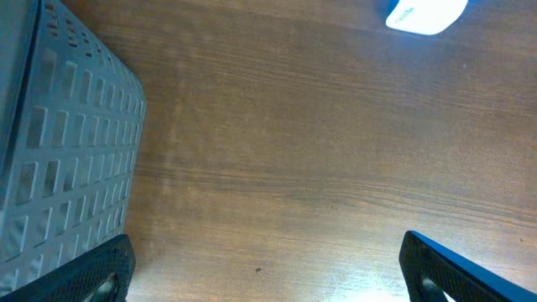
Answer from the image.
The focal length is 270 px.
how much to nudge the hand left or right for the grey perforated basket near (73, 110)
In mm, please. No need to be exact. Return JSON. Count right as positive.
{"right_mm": -154}
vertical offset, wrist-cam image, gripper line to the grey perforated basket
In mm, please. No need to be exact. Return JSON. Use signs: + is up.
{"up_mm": 9}
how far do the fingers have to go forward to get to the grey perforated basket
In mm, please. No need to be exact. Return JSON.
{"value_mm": 133}
